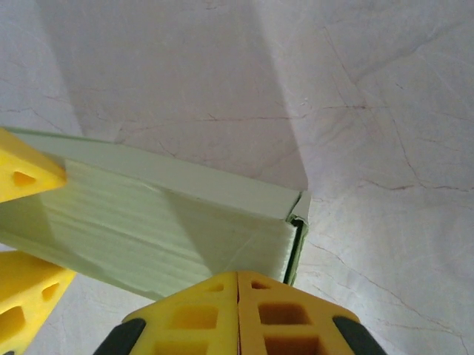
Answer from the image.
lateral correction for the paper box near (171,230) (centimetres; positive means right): -2.3
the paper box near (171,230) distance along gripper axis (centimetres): 1.3
